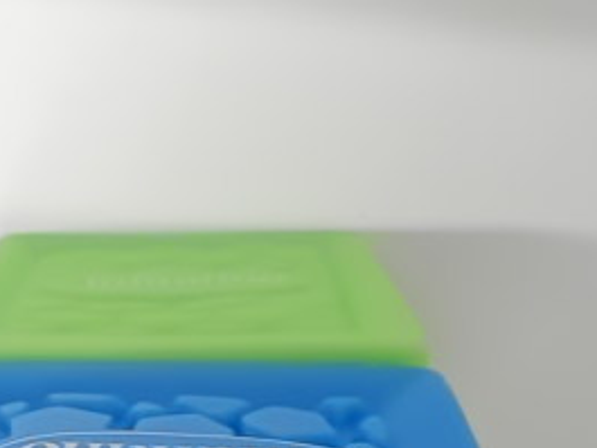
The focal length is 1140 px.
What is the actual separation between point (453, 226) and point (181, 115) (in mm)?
43

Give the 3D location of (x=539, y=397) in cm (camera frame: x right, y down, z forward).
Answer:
(3.7, 2.7, 17.8)

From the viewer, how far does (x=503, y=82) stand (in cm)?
16.8

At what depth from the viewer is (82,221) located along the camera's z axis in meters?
0.166

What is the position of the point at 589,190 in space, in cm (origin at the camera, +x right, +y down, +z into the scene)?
(4.2, -0.5, 17.2)

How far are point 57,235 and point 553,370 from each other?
0.077 meters

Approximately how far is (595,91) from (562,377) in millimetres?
43

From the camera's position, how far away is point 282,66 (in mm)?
165

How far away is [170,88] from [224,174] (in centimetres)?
1.4

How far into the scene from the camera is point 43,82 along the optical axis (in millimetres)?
162

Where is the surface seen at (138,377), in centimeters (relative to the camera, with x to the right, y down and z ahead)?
(-1.5, 1.4, 10.5)

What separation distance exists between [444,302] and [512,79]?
3.3 cm

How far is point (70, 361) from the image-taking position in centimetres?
10.8

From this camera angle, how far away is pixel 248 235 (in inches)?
6.55

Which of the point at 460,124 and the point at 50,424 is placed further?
the point at 460,124

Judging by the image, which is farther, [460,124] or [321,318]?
[460,124]

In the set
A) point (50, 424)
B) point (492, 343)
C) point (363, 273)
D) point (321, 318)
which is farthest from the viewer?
point (492, 343)

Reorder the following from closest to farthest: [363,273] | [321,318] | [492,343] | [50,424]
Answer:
[50,424] < [321,318] < [363,273] < [492,343]

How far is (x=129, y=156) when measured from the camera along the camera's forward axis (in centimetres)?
16.5

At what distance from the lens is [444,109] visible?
6.61 inches

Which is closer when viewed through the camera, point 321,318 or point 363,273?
point 321,318

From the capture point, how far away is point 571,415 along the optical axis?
0.179 metres

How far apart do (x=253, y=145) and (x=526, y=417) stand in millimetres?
60
